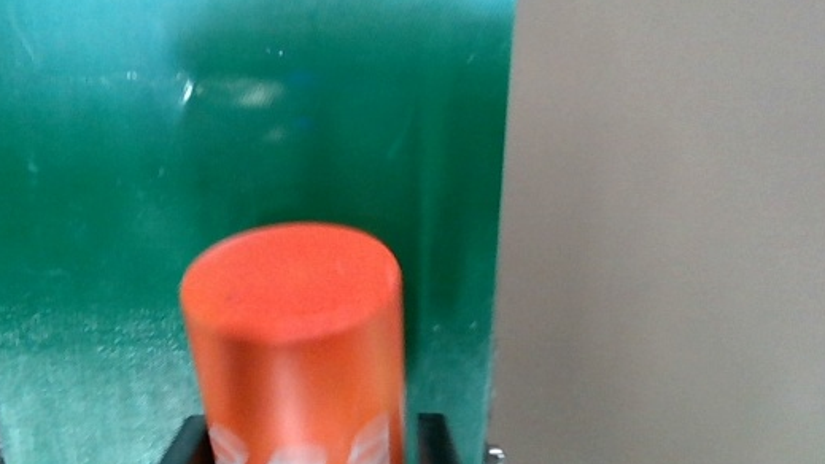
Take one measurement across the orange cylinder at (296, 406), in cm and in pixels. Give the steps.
Real span: about 4.3 cm
Edges: (204, 409), (404, 403)
Span in pixels = sqrt((404 - 204)^2 + (409 - 403)^2) = 200 px
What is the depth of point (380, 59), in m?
0.16
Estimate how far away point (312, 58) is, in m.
0.16
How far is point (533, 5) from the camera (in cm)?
23.2
